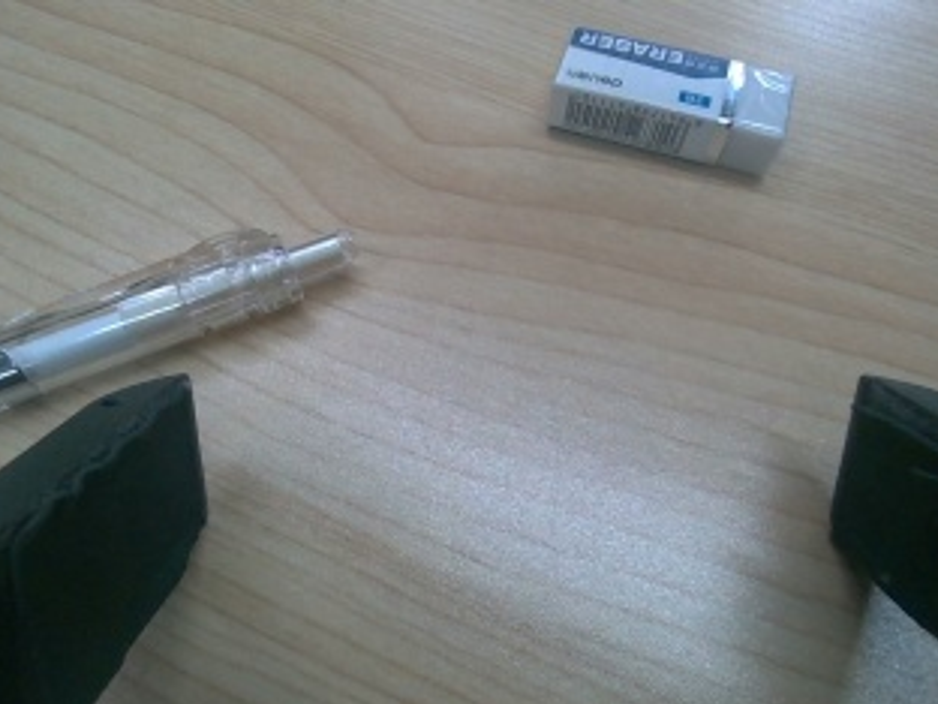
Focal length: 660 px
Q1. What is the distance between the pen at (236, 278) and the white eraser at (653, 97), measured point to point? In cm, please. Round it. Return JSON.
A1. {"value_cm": 8}

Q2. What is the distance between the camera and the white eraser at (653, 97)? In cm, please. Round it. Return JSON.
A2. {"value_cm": 12}

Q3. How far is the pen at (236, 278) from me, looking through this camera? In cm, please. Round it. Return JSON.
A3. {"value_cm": 11}

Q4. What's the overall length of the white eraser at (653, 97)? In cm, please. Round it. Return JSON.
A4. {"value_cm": 4}

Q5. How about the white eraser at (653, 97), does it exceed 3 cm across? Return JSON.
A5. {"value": false}

